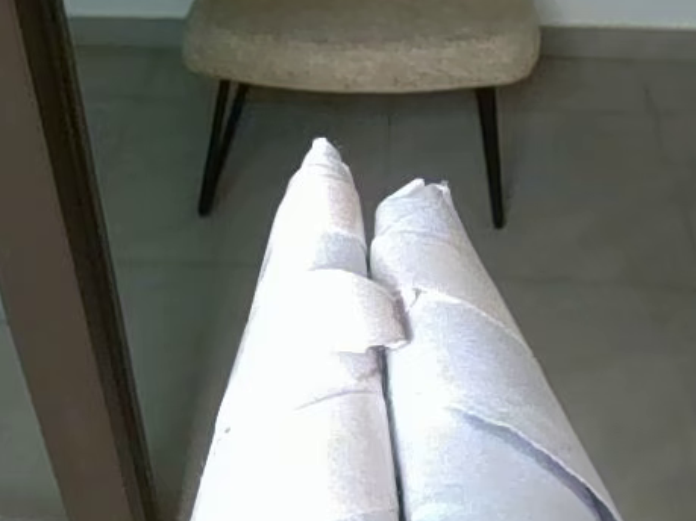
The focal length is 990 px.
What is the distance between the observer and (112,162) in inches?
78.40

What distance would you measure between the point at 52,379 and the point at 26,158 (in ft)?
0.932

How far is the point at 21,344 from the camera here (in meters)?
0.951

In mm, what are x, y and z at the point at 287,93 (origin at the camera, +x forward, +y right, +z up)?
(2190, -141, 367)

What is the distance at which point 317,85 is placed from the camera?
1677 mm

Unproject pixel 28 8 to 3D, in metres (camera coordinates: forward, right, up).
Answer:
(0.718, -0.239, 0.186)

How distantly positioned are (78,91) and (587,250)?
123.7 cm

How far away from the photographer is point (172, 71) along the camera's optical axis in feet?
7.332

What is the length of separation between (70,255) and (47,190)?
7.3 centimetres

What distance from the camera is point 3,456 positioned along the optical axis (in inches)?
43.67

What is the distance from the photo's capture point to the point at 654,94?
2.190m

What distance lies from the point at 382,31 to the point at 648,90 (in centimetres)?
78.6

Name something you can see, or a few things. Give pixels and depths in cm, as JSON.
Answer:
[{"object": "balcony door", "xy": [23, 191], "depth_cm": 81.7}]

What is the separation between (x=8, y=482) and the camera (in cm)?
114.7

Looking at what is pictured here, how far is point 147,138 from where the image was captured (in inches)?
81.67
